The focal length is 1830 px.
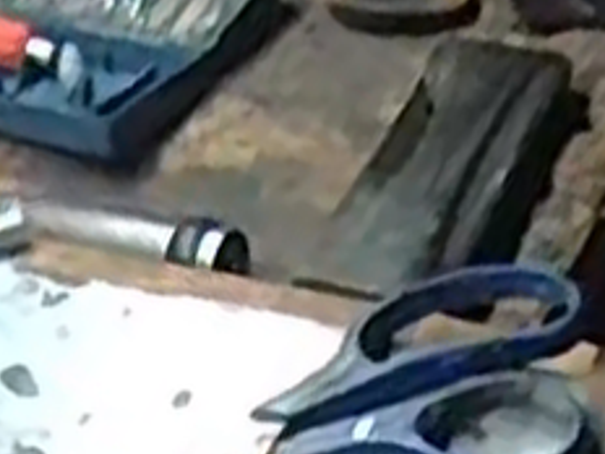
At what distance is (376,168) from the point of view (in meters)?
0.63

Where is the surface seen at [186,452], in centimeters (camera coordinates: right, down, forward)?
(-3.2, 6.2, 49.7)

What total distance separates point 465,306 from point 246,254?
89 millimetres

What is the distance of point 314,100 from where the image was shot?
685mm

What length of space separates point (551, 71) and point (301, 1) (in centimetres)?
11.6

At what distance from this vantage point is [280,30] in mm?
721

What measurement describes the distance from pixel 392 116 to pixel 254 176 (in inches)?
2.31

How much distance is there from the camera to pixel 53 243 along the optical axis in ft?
1.93

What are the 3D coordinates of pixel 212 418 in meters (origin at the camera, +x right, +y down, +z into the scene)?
(-0.025, 0.053, 0.504)

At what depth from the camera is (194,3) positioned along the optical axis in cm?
72.5

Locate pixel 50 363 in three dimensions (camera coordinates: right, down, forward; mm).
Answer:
(-75, 41, 541)

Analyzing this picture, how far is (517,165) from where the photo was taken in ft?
2.04

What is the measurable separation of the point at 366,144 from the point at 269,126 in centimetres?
3.8

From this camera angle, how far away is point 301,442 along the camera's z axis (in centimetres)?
48.7

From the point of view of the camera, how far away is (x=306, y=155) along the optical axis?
25.86 inches

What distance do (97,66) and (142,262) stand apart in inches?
5.92

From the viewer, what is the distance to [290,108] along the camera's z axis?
68.3 cm
